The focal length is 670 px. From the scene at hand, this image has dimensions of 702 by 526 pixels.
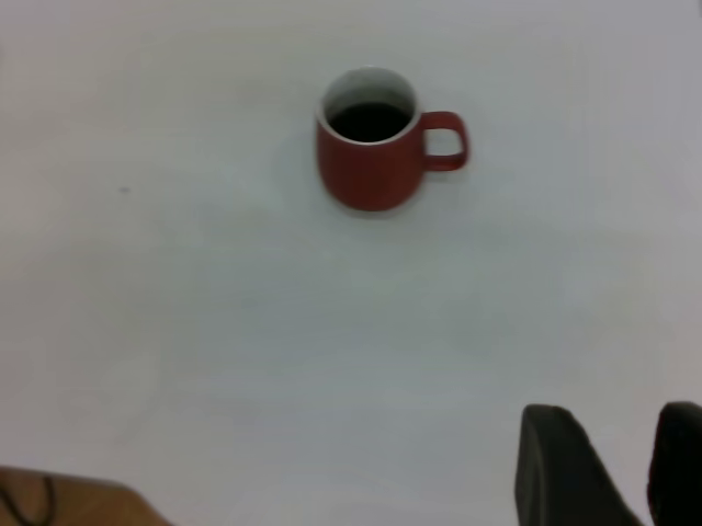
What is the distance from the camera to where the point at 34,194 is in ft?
1.907

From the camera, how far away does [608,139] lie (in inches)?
23.30

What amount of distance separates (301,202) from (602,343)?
0.866ft

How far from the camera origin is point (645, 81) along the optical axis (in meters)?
0.625

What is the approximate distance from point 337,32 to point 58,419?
0.438 m

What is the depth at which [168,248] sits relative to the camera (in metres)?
0.551

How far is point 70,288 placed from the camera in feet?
1.756

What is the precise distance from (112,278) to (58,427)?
122 mm

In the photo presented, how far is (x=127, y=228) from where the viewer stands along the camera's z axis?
0.561 metres

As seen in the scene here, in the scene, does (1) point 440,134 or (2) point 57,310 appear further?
(1) point 440,134

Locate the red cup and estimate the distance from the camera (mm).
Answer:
(374,152), 485 mm

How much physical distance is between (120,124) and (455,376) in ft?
1.245

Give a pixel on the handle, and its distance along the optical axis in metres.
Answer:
(448, 143), 0.594 metres

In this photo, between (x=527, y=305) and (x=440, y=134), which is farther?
(x=440, y=134)

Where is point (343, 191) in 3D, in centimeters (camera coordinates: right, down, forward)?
(-0.1, -6.2, 53.4)

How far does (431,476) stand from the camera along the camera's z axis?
1.487ft

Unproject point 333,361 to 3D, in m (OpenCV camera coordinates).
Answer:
(-0.008, 0.069, 0.497)

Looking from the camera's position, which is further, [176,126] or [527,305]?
[176,126]

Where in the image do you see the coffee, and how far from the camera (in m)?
[371, 119], 0.547 m

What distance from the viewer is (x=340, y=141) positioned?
0.485m
